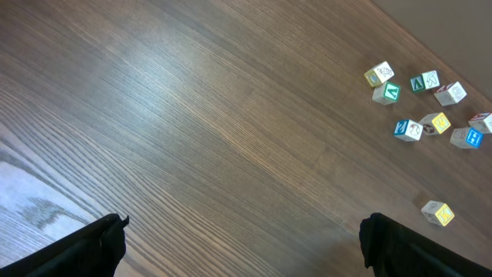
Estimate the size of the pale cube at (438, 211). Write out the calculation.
True size: about 4.2 cm
Edges: (429, 221), (446, 204)
Size in pixels = sqrt((446 - 429)^2 + (221 - 204)^2) = 24 px
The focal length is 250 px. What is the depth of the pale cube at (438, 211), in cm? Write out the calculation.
Depth = focal length * true size / size in pixels = 250 * 4.2 / 24 = 43.8 cm
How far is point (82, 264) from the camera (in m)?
0.074
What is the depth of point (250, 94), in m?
0.435
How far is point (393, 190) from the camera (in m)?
0.462
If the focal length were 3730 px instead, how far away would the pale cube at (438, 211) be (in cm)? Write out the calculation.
Depth = focal length * true size / size in pixels = 3730 * 4.2 / 24 = 652.8 cm
